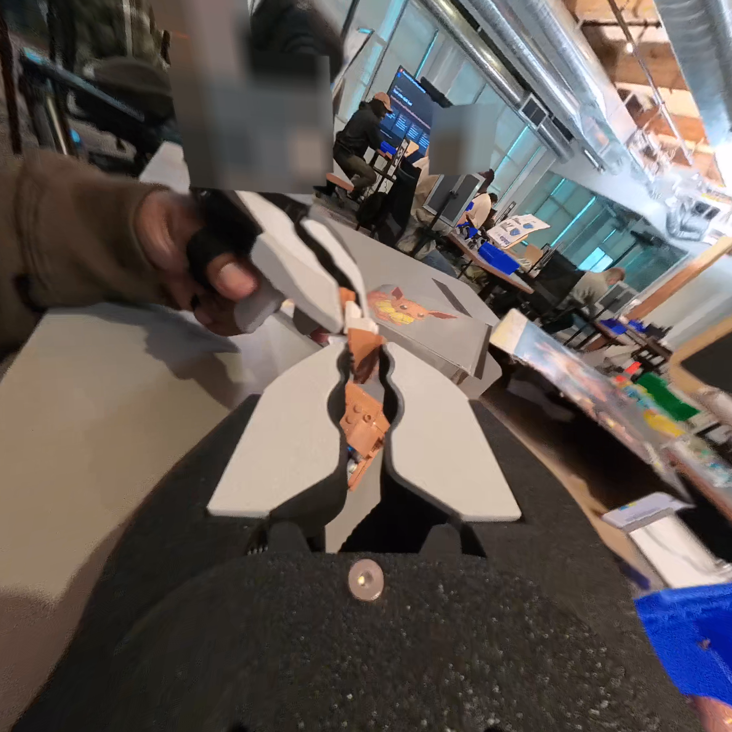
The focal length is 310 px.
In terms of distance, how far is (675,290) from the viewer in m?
4.835

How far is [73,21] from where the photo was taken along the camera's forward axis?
125.8 cm

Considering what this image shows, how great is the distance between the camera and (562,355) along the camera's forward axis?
506 millimetres

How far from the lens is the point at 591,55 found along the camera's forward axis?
3907mm

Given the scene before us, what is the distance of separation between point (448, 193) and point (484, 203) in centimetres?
111.3

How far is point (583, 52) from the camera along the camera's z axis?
3859 mm

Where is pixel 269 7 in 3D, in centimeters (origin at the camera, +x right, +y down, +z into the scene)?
(-4.6, -17.2, 14.7)

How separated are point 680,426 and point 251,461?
190.1 centimetres

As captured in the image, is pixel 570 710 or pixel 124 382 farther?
pixel 124 382

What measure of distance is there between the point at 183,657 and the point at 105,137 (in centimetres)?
297.1

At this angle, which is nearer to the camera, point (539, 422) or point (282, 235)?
point (282, 235)

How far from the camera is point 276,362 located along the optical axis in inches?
10.69

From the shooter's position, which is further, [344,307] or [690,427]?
[690,427]

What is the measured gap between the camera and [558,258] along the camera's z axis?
139.57 inches

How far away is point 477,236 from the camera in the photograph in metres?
2.604

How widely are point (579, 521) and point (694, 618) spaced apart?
1.366 feet

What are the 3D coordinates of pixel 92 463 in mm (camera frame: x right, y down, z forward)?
(-138, 49, 154)

